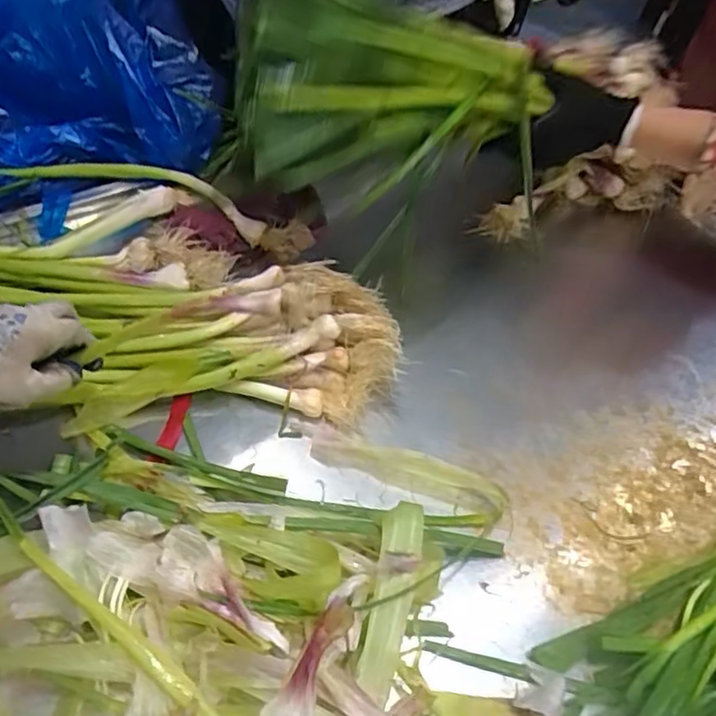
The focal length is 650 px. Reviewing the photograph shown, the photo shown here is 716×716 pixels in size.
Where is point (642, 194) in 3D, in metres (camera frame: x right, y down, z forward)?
(0.383, -0.219, 0.963)

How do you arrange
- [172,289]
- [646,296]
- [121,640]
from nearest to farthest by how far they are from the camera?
[121,640] → [172,289] → [646,296]

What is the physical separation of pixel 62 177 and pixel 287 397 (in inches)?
17.29

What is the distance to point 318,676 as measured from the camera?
1.559 ft

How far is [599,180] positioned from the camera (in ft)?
3.135

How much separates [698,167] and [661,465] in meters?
0.328

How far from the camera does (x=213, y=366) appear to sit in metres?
0.666

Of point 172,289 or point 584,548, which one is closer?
point 584,548

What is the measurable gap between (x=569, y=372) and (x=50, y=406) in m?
0.589

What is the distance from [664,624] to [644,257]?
557 mm

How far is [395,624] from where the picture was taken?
1.710 ft

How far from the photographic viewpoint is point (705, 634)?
557 mm

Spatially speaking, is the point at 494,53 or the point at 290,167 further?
the point at 494,53

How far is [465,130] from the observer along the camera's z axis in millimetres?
786

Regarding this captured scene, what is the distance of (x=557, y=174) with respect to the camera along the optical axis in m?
0.896

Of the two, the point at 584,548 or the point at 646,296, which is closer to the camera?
the point at 584,548

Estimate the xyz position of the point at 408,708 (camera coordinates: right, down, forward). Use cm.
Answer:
(3.8, 27.3, 49.1)

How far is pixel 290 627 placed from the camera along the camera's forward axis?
0.494 metres

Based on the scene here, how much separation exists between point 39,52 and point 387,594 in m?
0.777

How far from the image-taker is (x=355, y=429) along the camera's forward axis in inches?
27.04

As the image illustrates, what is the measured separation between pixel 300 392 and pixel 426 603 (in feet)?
0.805

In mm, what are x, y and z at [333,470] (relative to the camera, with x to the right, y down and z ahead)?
(-27, 117, 657)

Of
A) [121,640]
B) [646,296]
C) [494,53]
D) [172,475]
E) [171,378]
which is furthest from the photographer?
[646,296]
